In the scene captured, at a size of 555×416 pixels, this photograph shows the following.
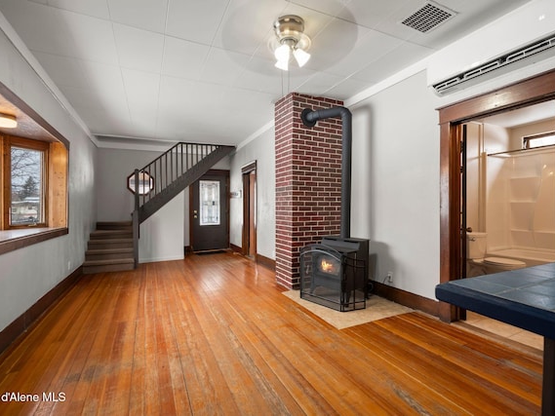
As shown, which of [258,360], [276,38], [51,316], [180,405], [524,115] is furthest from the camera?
[524,115]

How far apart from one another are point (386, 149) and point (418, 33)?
1.29 m

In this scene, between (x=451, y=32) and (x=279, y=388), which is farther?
(x=451, y=32)

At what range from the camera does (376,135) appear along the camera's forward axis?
365cm

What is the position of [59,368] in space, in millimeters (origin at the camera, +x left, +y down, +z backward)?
(1611, 1187, -2053)

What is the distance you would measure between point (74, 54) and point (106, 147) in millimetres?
4210

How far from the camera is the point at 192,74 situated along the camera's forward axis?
3290mm

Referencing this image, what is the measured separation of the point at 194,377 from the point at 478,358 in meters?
2.15

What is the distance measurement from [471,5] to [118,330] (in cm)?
412

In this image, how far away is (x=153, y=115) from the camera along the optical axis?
187 inches

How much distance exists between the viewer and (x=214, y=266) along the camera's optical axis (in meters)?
5.64

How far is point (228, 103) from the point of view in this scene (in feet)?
14.0

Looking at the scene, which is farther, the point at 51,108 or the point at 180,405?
the point at 51,108

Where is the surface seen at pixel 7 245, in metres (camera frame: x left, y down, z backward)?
(2.29, 0.31, -2.36)

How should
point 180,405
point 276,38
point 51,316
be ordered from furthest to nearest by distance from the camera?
point 51,316, point 276,38, point 180,405

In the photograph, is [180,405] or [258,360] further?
[258,360]

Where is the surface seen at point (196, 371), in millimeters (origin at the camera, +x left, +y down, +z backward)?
(583, 1181, -2008)

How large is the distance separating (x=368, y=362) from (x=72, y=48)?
3.85 meters

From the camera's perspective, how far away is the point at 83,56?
2.84 m

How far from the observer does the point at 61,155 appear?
158 inches

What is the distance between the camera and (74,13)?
86.6 inches

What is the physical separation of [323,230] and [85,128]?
4782mm

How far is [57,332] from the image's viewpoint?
8.72 feet
